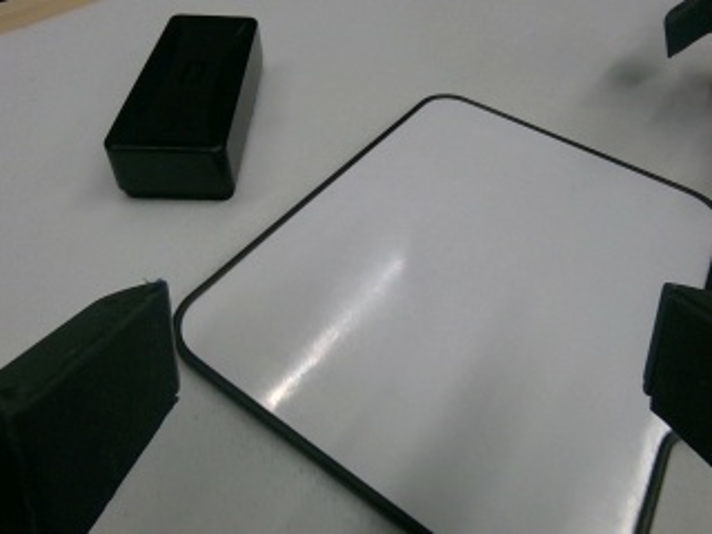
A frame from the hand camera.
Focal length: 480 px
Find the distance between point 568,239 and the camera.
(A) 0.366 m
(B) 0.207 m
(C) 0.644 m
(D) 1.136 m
B
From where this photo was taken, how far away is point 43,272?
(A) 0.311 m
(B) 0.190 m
B
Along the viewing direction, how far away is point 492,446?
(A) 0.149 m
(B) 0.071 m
A
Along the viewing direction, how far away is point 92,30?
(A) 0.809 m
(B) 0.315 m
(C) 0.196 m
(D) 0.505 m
B
